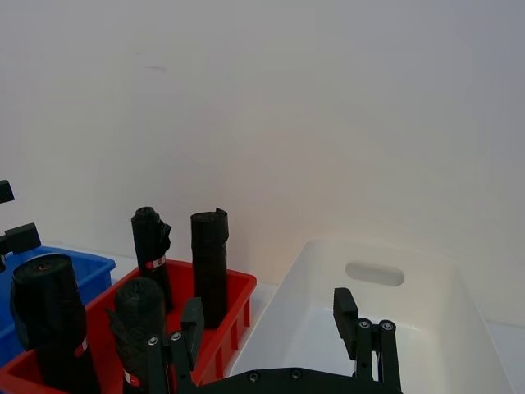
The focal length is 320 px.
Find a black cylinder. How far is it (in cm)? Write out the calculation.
Location: (210, 234)
Edge pixels: (193, 269), (225, 267)
Apparent span = √((225 - 193)² + (269 - 267)²) = 32 px
Real span ≈ 4.2 cm
Depth = focal length × real span / apparent span = 320 × 4.2 / 32 = 42.0 cm
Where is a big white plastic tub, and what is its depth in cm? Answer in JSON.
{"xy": [447, 355], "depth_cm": 38.5}
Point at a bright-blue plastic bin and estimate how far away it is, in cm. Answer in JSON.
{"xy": [92, 268], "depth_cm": 49.0}
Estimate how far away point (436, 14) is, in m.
0.369
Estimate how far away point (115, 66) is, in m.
0.520
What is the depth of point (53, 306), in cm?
28.2
